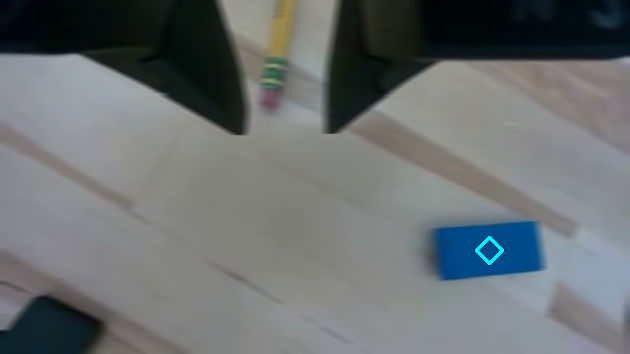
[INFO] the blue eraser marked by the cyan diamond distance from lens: 13.3 centimeters
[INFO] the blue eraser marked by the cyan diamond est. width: 2.1 centimeters
